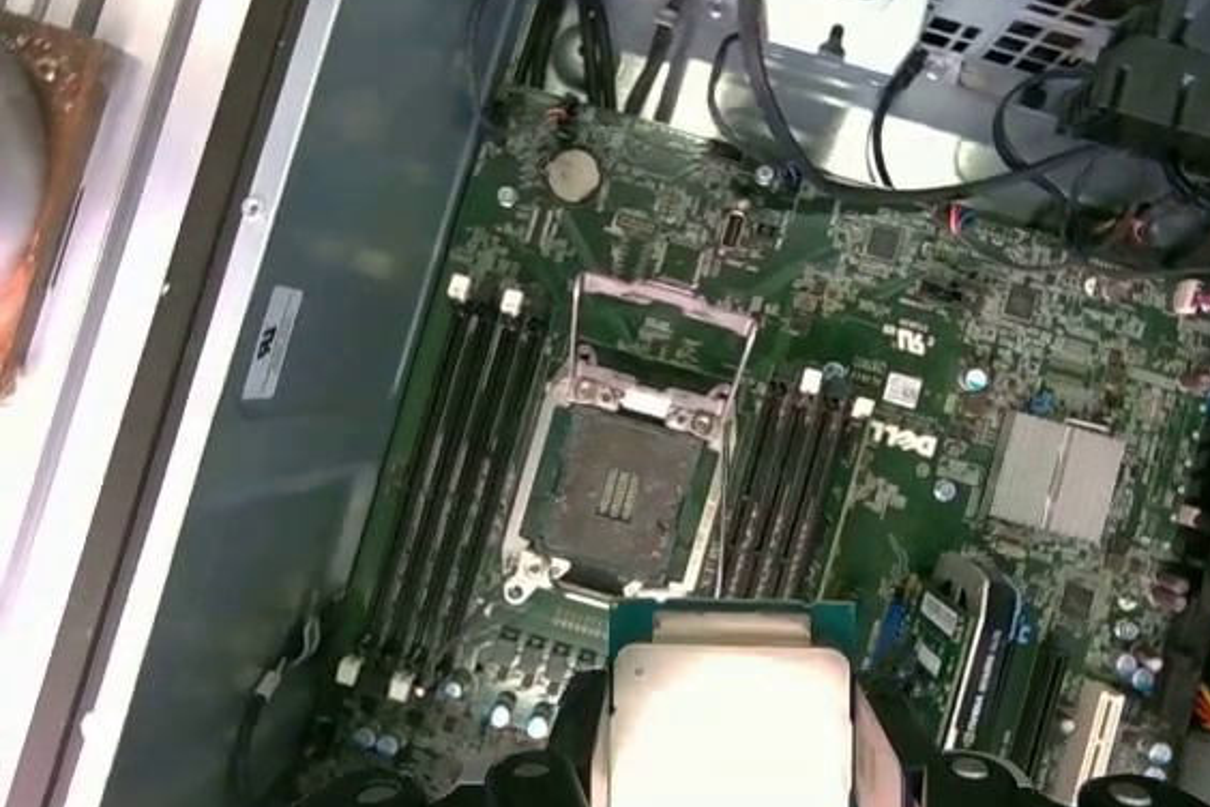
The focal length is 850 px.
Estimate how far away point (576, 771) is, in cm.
11.5
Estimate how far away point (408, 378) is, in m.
0.330
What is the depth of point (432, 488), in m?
0.325
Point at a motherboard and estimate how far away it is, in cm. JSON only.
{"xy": [698, 378], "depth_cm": 33.2}
